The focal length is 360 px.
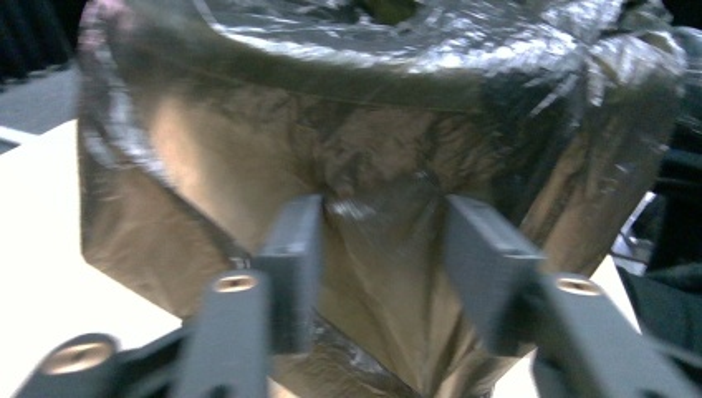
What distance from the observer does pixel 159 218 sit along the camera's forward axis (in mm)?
117

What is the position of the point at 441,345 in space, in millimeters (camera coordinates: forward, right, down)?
(104, 26, 42)

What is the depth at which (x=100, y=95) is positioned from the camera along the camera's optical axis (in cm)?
11.3

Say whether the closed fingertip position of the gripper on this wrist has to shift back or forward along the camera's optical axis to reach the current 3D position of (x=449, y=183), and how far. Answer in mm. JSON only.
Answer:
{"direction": "back", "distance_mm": 20}

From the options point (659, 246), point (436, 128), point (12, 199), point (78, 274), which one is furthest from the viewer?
point (659, 246)

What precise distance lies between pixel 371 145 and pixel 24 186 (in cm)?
39.8

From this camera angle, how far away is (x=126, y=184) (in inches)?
4.48

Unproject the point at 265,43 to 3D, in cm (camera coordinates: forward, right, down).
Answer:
(9.1, -2.2, -3.9)

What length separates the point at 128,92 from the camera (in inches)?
4.36

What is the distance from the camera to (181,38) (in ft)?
0.318

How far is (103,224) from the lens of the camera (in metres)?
0.125

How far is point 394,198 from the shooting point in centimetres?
9.5

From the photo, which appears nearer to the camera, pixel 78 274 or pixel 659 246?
pixel 78 274

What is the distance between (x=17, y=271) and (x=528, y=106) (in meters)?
0.347

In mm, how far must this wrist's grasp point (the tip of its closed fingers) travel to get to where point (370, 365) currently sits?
46

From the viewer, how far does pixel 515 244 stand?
0.072m

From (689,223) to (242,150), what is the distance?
22.88 inches

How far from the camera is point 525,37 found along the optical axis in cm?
8.9

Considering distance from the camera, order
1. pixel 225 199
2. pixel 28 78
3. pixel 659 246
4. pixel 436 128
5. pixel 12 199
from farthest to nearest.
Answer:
pixel 28 78, pixel 659 246, pixel 12 199, pixel 225 199, pixel 436 128

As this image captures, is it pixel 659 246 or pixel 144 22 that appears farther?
pixel 659 246

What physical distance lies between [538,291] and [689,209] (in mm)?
546

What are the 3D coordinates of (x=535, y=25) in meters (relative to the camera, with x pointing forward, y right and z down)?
(0.092, 0.047, -0.045)

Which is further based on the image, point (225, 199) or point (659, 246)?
point (659, 246)

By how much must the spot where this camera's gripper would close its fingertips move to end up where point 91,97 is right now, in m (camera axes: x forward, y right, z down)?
(0.001, -0.093, -0.040)

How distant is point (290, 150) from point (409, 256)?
4.3cm

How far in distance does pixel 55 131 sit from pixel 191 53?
43.5 cm

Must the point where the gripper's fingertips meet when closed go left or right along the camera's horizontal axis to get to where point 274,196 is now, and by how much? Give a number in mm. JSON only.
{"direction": "left", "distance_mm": 32}
